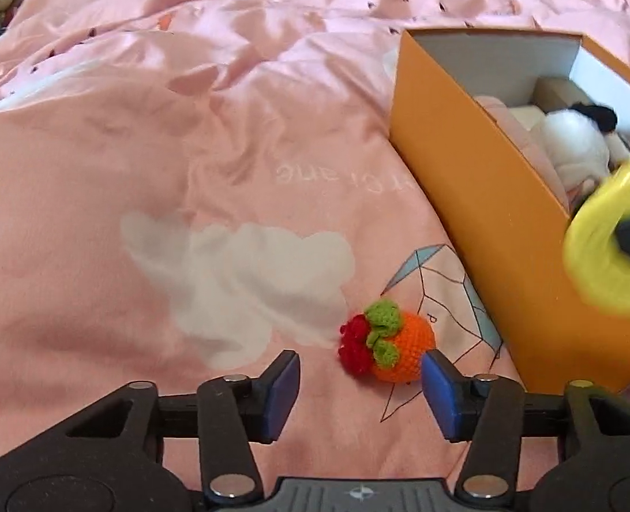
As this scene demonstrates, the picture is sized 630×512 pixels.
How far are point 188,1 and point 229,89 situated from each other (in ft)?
1.065

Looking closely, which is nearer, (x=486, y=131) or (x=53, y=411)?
(x=53, y=411)

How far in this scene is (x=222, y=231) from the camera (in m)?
0.289

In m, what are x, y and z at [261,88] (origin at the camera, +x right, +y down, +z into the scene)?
(-0.048, -0.143, 0.349)

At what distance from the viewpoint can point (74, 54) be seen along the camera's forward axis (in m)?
0.368

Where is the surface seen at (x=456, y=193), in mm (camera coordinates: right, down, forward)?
(98, -44, 286)

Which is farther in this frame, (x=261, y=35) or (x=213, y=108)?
(x=261, y=35)

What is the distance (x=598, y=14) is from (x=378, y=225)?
490mm

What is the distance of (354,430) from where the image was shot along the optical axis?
22.4cm

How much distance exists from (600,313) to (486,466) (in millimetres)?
144

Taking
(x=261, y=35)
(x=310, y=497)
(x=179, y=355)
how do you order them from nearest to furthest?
1. (x=310, y=497)
2. (x=179, y=355)
3. (x=261, y=35)

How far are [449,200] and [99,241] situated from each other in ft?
0.758

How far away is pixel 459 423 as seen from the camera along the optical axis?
0.096m

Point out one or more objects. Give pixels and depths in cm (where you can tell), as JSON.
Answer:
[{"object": "pink bedspread", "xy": [185, 149], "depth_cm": 32.3}, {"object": "orange box", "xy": [480, 195], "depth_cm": 25.3}, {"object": "white plush toy", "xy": [578, 144], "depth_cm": 27.4}, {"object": "tape measure", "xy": [601, 264]}]

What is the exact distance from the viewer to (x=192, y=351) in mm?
216

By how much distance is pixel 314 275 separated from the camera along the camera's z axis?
10.67 inches

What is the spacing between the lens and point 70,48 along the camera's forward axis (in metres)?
0.427

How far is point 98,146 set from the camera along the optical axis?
9.60 inches
